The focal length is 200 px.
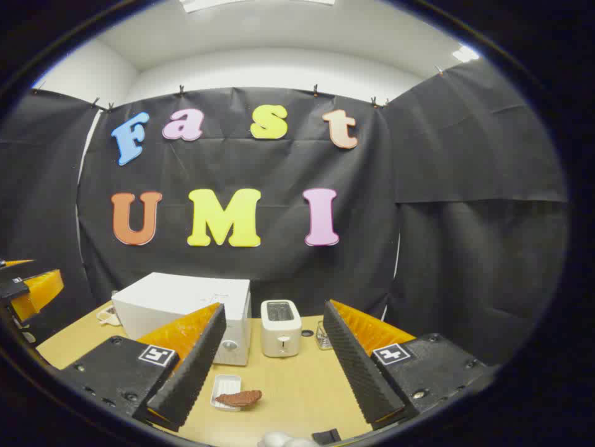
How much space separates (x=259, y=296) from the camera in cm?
91.6

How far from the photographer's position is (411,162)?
87.7 centimetres

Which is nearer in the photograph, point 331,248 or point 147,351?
point 147,351

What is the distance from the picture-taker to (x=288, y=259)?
952 millimetres

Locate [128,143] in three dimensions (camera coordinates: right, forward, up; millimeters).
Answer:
(-899, 703, 520)

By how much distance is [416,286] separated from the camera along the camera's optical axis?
0.806m

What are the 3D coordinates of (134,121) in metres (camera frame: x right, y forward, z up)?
(-0.901, 0.696, 0.691)

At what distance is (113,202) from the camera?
0.708m

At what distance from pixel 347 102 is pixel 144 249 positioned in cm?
153.8

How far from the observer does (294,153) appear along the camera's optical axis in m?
0.980

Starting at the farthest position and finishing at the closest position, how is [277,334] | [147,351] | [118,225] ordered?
1. [118,225]
2. [277,334]
3. [147,351]

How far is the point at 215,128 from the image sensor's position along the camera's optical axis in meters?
0.885

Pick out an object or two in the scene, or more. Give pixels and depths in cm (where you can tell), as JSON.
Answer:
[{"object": "microwave oven", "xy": [187, 310]}, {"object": "small wire holder", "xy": [321, 336]}, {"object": "wooden table", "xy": [295, 384]}, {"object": "white toaster", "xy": [281, 327], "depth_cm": 51.5}, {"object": "small white tray", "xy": [225, 384]}]

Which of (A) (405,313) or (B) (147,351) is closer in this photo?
(B) (147,351)

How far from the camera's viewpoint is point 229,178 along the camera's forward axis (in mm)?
927

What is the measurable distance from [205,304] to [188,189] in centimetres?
66.7

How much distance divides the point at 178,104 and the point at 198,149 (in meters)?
0.393

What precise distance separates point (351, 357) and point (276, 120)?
3.763ft
